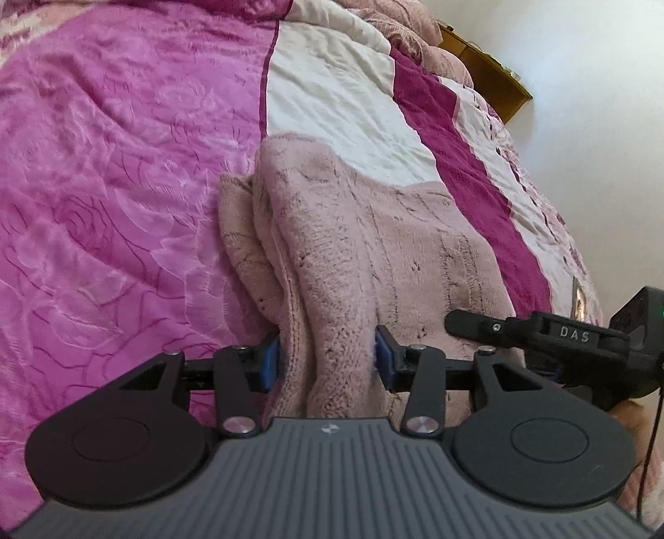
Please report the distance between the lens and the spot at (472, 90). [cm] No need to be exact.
~92 cm
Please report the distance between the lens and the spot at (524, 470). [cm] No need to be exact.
~4 cm
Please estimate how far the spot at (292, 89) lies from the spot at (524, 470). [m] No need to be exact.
~0.45 m
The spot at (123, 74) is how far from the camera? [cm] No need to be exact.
~23 cm
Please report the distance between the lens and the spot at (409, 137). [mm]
~468 mm
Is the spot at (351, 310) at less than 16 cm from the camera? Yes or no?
yes
